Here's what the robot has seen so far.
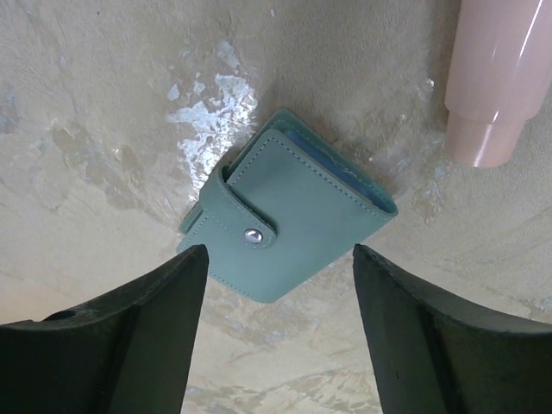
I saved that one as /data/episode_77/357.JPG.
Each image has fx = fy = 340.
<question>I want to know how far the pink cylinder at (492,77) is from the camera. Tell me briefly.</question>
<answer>Looks like 10.7 cm.</answer>
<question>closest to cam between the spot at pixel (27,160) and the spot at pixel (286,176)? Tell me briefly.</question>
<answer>The spot at pixel (286,176), it seems.</answer>
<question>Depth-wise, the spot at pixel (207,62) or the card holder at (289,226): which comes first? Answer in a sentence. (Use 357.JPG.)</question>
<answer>That would be the spot at pixel (207,62).</answer>
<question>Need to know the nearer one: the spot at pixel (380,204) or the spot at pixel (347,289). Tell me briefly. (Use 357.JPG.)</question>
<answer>The spot at pixel (380,204).</answer>
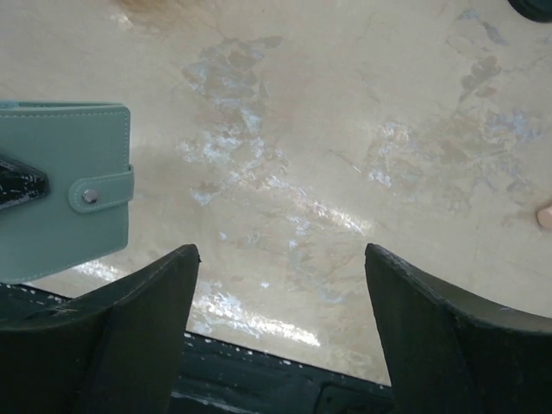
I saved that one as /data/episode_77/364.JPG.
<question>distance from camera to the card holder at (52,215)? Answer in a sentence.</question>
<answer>I'd say 19.0 cm.</answer>
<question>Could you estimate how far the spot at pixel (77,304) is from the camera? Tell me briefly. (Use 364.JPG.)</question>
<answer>Somewhere near 8.1 cm.</answer>
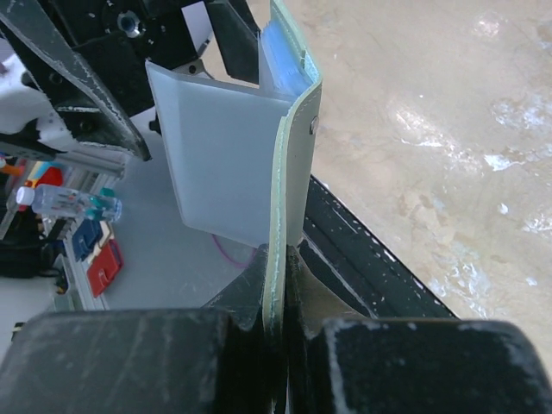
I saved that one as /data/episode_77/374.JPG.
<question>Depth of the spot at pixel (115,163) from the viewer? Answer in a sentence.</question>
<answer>That's 76.4 cm.</answer>
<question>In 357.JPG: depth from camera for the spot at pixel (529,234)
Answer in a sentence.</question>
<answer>I'd estimate 17.6 cm.</answer>
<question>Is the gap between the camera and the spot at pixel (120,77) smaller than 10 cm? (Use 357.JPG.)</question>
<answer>No</answer>
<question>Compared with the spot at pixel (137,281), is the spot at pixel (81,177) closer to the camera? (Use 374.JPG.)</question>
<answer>No</answer>
